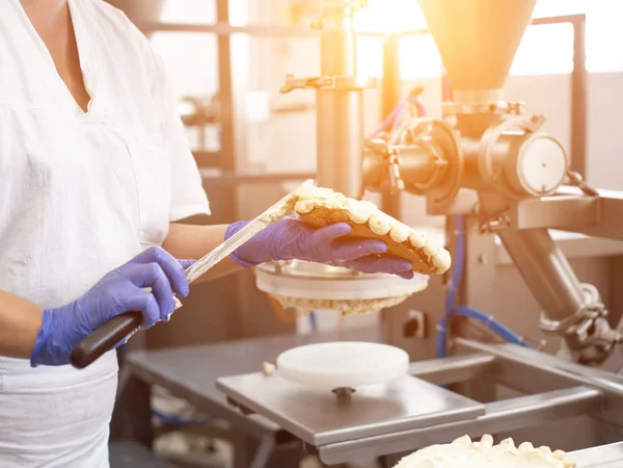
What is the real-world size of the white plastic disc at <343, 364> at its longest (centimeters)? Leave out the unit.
18
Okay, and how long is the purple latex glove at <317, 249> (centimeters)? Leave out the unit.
24
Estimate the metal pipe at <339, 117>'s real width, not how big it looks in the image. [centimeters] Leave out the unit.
6
